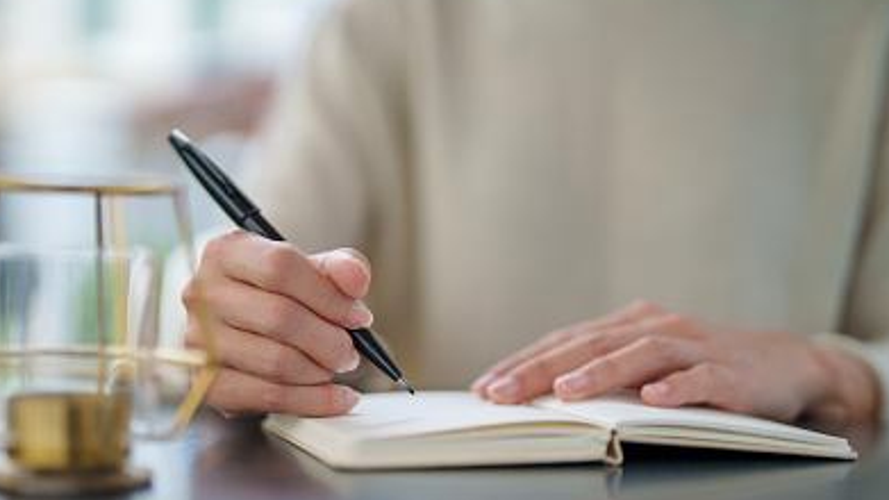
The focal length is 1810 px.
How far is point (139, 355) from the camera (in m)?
0.614
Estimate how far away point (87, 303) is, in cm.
62.0
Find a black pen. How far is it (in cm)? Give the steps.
Pixel: (267, 230)
Edges: (171, 132), (412, 392)
Span in the image = √((412 − 171)² + (392 − 132)²) = 355 px
True span ≈ 13.7 cm
Depth = focal length × true span ÷ span in the image = 1810 × 13.7 ÷ 355 = 69.9 cm
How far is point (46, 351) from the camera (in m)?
0.618
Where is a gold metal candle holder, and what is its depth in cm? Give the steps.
Pixel: (69, 346)
Edges: (51, 182), (85, 492)
Span in the image = √((85 − 51)² + (492 − 182)²) = 312 px
True span ≈ 10.5 cm
Depth = focal length × true span ÷ span in the image = 1810 × 10.5 ÷ 312 = 60.9 cm
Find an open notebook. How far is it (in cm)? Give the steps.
Pixel: (528, 432)
Edges: (264, 428), (846, 442)
Span in the image = √((846 − 264)² + (442 − 428)²) = 582 px
True span ≈ 21.5 cm
Depth = focal length × true span ÷ span in the image = 1810 × 21.5 ÷ 582 = 66.9 cm
